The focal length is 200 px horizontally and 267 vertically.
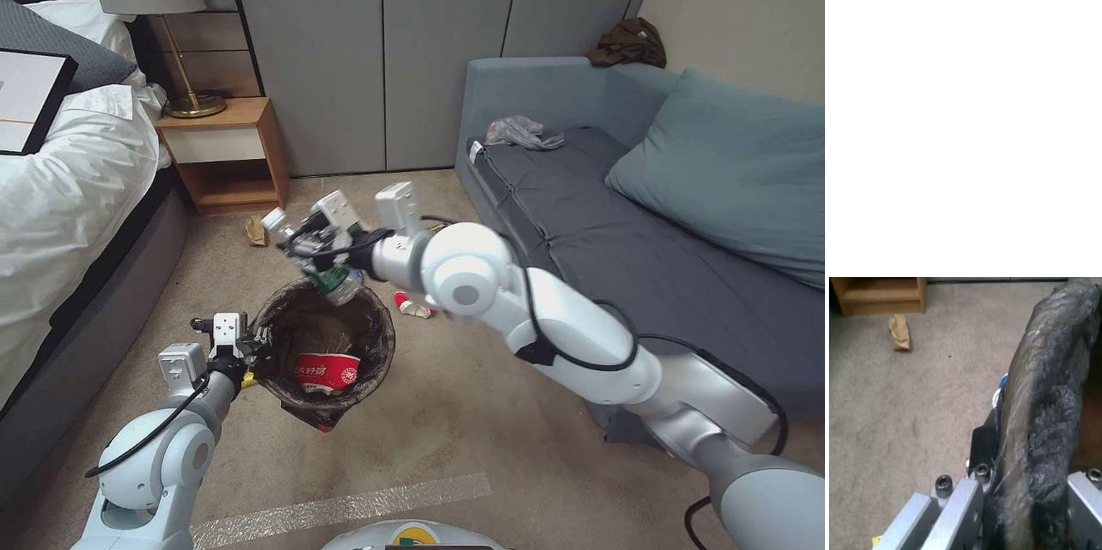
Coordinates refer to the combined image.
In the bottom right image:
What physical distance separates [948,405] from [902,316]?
1.707 ft

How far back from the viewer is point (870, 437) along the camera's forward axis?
2.368 ft

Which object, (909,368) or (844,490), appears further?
(909,368)

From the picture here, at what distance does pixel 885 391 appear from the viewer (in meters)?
0.848

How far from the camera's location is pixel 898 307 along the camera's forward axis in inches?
47.02

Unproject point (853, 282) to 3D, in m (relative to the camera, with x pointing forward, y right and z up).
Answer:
(1.246, -0.629, 0.561)

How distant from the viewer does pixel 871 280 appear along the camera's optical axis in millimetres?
1267

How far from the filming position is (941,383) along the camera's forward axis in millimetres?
867

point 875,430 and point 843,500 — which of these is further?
point 875,430

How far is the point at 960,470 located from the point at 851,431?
392 mm

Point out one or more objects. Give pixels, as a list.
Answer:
- crinkled shiny bag (1046, 402)

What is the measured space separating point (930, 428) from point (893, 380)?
27.4 cm

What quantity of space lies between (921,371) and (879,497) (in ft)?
1.453

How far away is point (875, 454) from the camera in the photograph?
2.240 feet

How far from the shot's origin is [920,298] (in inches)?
46.35

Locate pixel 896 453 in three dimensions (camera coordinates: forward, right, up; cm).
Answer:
(68.3, -21.5, -9.6)

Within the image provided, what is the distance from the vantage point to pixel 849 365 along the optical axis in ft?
3.073

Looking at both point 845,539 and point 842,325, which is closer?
point 845,539
